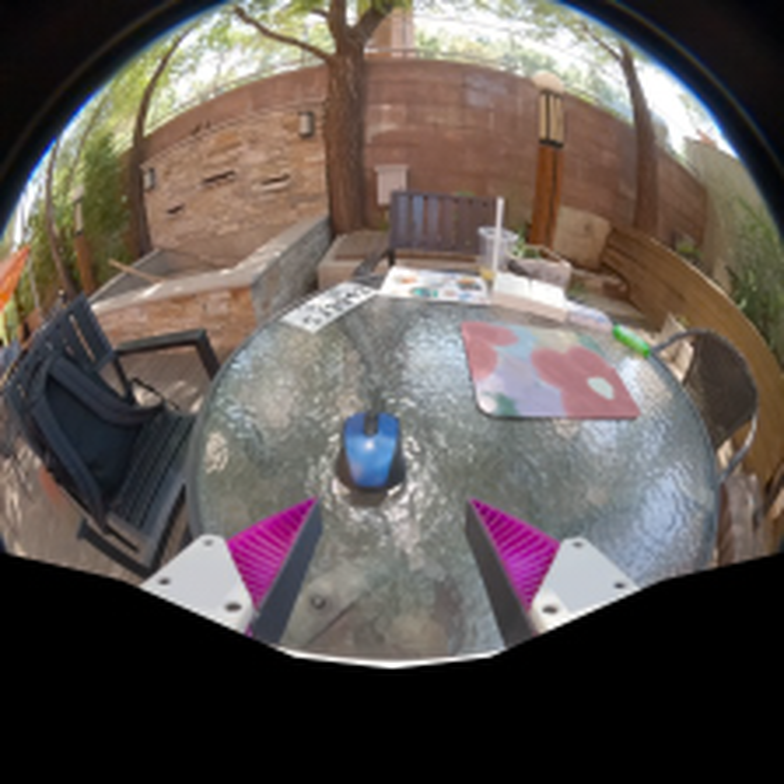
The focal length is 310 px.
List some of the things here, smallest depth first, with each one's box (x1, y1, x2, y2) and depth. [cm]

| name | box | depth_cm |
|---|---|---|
| blue computer mouse | [336, 413, 406, 494] | 24.9 |
| floral mouse pad | [462, 322, 640, 420] | 38.9 |
| green marker | [612, 326, 651, 357] | 45.3 |
| white printed paper | [280, 284, 378, 332] | 48.9 |
| white box | [490, 273, 567, 322] | 52.1 |
| clear plastic cup | [476, 228, 518, 284] | 56.2 |
| white printed paper | [382, 266, 486, 304] | 58.5 |
| brown wooden bench | [354, 192, 497, 280] | 111.5 |
| white box | [374, 164, 410, 206] | 252.1 |

